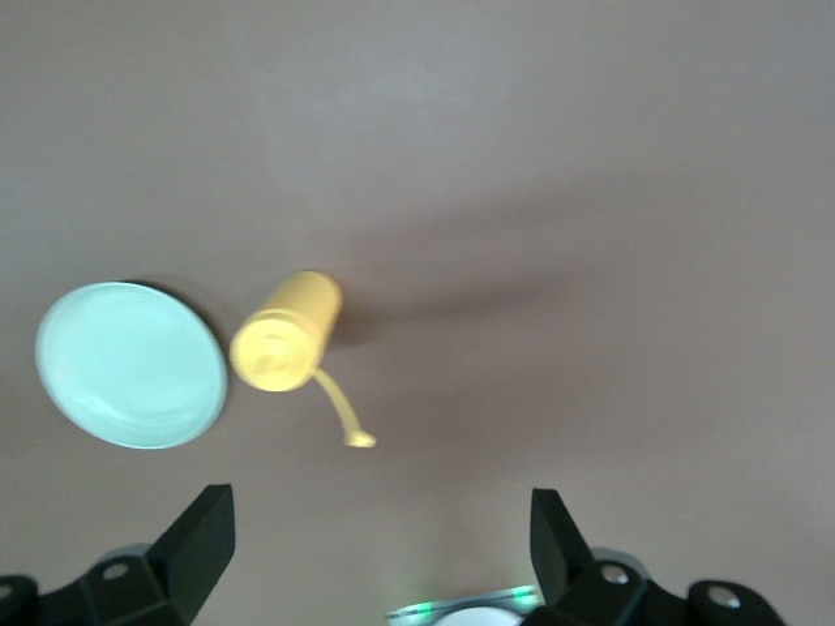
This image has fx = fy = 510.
Operator: How would you describe where the yellow mustard bottle at (287,333) is, relative to the fingers, on all three gripper axes? I need it in cm.
Robot: Left by 8.9 centimeters, then up by 2.0 centimeters, then forward by 22.7 centimeters.
